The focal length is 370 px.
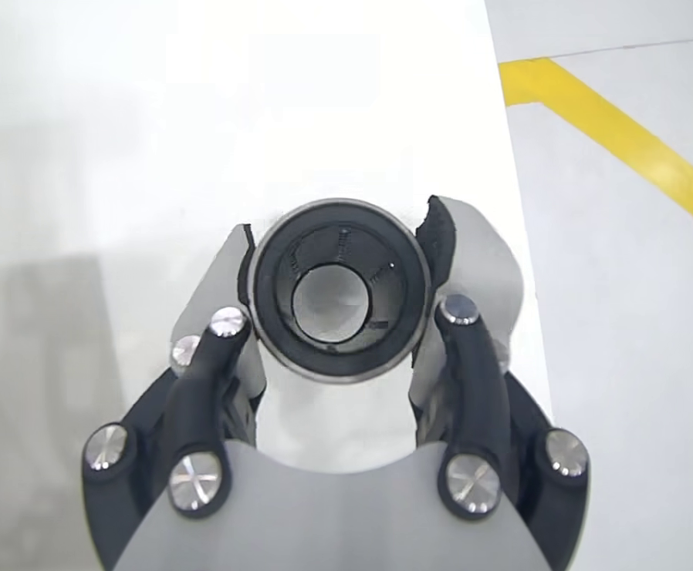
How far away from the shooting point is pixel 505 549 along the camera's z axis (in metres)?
0.055

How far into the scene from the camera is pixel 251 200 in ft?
0.568

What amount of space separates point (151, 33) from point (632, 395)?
1098mm

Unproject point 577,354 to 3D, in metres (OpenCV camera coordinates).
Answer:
(0.518, 0.159, 0.836)

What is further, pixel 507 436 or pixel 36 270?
pixel 36 270

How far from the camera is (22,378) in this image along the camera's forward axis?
18.2cm

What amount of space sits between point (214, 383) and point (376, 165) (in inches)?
5.06

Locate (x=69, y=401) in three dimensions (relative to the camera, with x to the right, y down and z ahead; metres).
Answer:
(-0.137, 0.057, 0.185)

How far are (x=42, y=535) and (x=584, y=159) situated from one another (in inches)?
39.40

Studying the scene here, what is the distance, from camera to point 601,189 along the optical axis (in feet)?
2.595

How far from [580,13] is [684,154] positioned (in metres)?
0.421

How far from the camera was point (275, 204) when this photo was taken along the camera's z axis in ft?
0.570

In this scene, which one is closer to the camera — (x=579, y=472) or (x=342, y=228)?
(x=579, y=472)

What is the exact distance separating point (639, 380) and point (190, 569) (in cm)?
107.7

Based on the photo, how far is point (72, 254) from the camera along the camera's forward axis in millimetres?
174

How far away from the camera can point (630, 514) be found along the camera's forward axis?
2.929 ft

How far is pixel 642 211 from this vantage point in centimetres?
80.1

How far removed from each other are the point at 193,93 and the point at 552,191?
82.9cm

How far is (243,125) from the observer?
167 mm

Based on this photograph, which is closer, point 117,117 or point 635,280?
point 117,117

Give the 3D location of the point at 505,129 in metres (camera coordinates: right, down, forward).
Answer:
(0.079, -0.078, 0.172)

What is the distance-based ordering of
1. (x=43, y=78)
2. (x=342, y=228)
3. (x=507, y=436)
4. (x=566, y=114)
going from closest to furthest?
(x=507, y=436) → (x=342, y=228) → (x=43, y=78) → (x=566, y=114)

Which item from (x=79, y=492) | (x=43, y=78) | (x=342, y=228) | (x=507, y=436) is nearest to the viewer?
(x=507, y=436)
